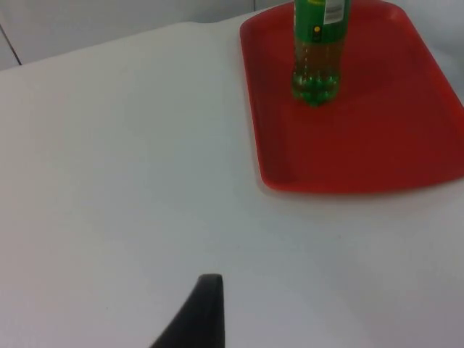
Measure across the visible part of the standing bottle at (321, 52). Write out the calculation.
Real span ≈ 5.6 cm
Edges: (294, 52), (341, 53)
Apparent span = sqrt((341 - 294)^2 + (53 - 52)^2) = 47 px
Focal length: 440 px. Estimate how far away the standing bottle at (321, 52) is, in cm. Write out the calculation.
Distance = focal length * real span / apparent span = 440 * 5.6 / 47 = 52.4 cm
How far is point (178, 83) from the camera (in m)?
0.635
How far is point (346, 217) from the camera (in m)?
0.471
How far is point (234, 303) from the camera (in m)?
0.416
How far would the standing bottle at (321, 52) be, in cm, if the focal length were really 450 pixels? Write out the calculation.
Distance = focal length * real span / apparent span = 450 * 5.6 / 47 = 53.6 cm
